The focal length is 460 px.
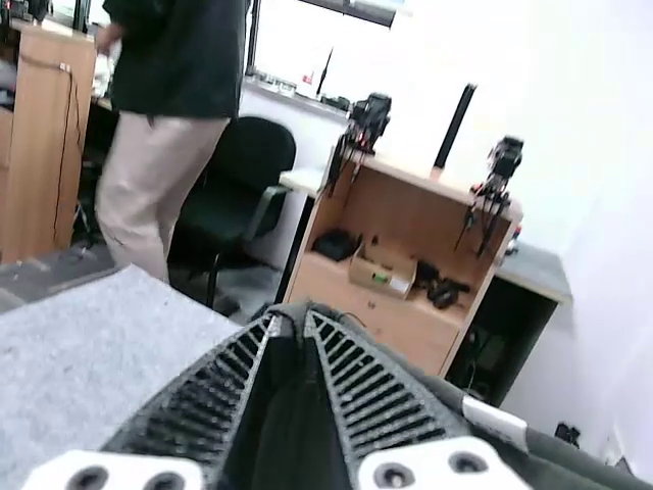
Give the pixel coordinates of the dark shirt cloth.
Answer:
[281,428]

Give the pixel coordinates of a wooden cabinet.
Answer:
(408, 266)

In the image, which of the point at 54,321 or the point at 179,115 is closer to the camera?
the point at 54,321

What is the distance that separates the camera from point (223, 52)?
125.9 centimetres

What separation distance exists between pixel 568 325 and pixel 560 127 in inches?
27.41

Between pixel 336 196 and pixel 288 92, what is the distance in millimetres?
785

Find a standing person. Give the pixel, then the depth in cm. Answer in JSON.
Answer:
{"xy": [168, 113], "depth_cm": 125.6}

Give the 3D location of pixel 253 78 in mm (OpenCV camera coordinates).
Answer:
(-279, -752, 2156)

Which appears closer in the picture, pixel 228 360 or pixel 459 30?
pixel 228 360

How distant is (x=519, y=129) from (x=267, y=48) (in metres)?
1.146

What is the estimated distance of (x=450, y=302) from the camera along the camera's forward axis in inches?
56.38

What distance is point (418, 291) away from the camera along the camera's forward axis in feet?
4.831

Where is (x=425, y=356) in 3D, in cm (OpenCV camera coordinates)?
(33.2, 34.4, 137.7)

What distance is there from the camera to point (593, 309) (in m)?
1.580

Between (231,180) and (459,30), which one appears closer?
(459,30)

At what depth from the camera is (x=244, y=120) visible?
218.0 cm

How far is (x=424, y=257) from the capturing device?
1559mm

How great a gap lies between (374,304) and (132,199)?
2.583ft

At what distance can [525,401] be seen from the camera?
1686 mm

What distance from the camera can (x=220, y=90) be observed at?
1.301 m
